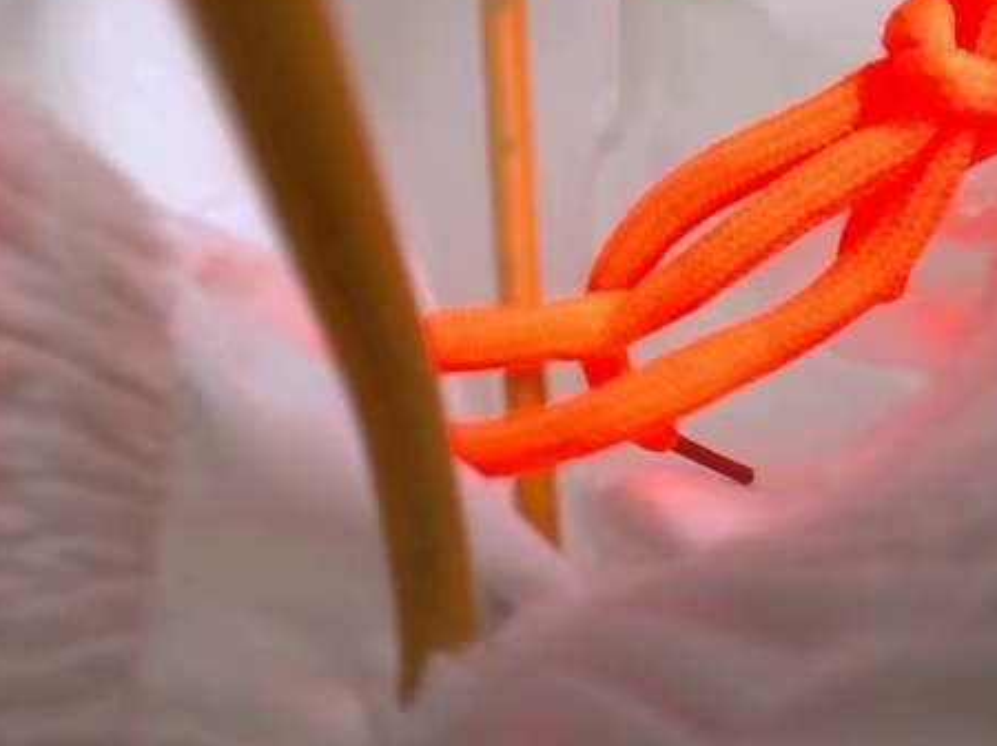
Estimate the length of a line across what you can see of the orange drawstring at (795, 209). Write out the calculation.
Actual size ≈ 3.1 cm
Edge pixels: (737, 135), (871, 306)
Apparent size = sqrt((871 - 737)^2 + (306 - 135)^2) = 217 px
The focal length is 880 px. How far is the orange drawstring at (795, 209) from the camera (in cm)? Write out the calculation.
Depth = focal length * actual size / apparent size = 880 * 3.1 / 217 = 12.6 cm
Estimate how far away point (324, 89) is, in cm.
10.3
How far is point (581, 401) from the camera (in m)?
0.123
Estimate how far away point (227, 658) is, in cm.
11.0
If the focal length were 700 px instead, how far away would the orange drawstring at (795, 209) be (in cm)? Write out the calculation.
Depth = focal length * actual size / apparent size = 700 * 3.1 / 217 = 10.0 cm
